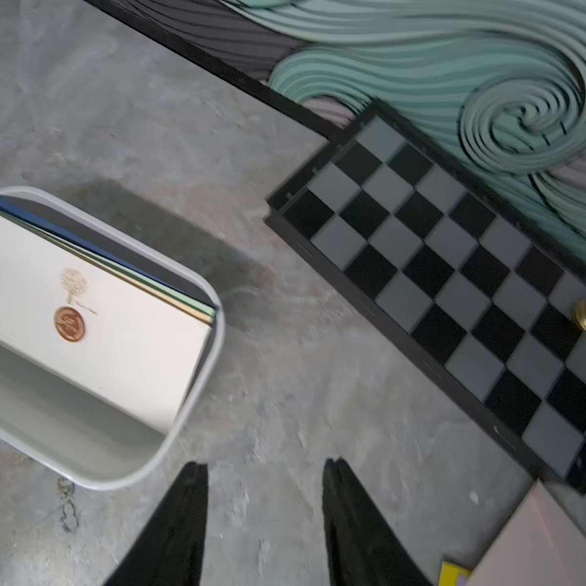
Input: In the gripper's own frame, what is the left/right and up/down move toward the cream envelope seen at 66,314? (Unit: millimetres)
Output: You'd move 161mm to the left and 50mm down.
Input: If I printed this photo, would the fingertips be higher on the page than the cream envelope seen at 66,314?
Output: No.
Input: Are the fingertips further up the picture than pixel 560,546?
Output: Yes.
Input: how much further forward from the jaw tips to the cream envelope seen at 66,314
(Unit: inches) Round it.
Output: About 7in along the axis.
